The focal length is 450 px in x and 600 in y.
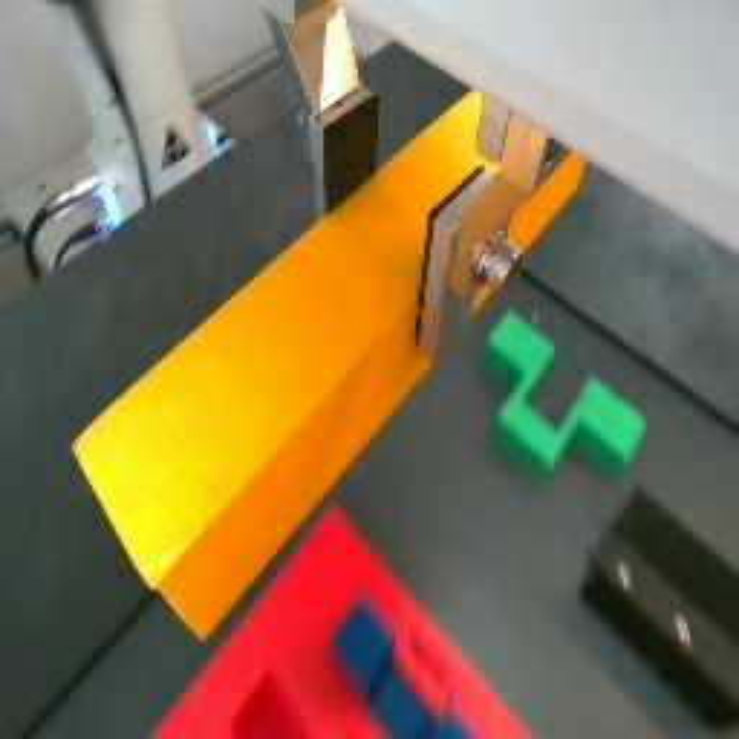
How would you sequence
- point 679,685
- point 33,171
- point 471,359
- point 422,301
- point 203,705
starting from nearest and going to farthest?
point 422,301 < point 203,705 < point 679,685 < point 471,359 < point 33,171

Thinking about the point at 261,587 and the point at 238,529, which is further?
the point at 261,587

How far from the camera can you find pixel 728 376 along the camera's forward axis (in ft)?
1.565

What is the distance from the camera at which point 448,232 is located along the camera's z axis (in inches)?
4.64

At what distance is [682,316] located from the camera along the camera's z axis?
498 mm

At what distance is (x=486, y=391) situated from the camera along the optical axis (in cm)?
49.4

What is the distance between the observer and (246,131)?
0.761 metres

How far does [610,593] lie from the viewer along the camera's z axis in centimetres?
36.0

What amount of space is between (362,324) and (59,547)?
0.335 metres

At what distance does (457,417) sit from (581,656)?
19.5 cm

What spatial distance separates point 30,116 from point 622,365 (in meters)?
0.867

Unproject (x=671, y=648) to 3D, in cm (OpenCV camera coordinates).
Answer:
(23.3, 15.5, 33.6)

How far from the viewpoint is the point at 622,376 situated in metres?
0.505

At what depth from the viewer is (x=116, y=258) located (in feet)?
1.206

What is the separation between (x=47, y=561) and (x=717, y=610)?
1.780 feet

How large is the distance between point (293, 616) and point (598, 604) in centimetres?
25.6

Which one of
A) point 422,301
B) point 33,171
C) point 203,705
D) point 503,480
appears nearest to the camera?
point 422,301

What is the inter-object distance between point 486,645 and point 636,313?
34.0 cm

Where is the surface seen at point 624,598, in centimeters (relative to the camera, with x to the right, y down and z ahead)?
(20.7, 13.3, 35.1)

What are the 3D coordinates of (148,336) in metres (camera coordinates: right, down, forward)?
(-0.180, -0.023, 0.382)

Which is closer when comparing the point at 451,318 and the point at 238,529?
the point at 238,529

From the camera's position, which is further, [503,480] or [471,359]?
[471,359]

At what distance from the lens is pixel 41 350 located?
1.113 feet
